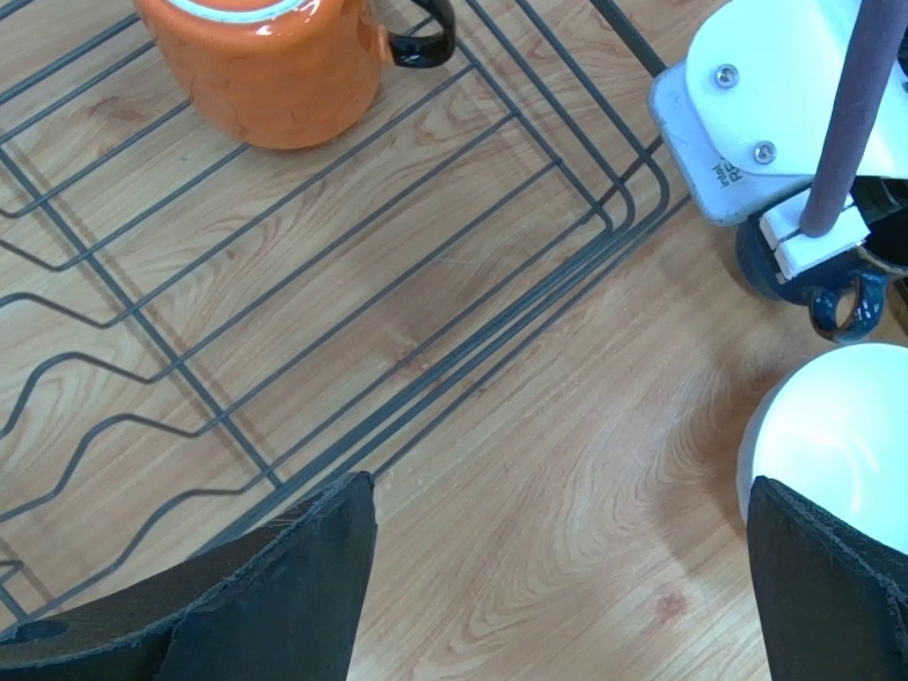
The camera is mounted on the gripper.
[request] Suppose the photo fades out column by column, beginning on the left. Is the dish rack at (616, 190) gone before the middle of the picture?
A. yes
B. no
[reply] B
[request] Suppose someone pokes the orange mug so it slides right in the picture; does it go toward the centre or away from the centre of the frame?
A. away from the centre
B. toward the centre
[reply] B
